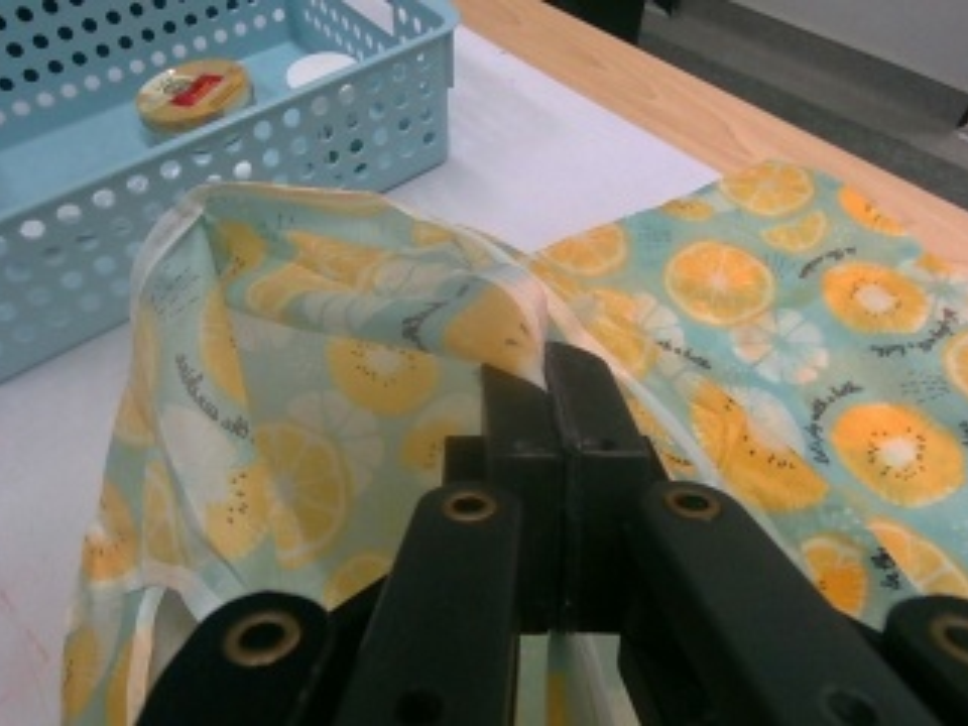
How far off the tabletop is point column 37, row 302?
3.9 centimetres
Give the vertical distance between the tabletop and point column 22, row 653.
0.0 centimetres
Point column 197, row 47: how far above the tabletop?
3.2 centimetres
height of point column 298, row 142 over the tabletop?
6.5 centimetres
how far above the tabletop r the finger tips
15.5 centimetres
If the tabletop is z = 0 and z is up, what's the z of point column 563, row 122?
1.7 centimetres
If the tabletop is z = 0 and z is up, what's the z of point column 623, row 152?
1.6 centimetres
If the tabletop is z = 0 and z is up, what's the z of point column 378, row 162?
3.5 centimetres
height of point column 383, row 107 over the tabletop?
6.7 centimetres
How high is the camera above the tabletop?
24.7 centimetres
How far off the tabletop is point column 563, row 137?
1.7 centimetres
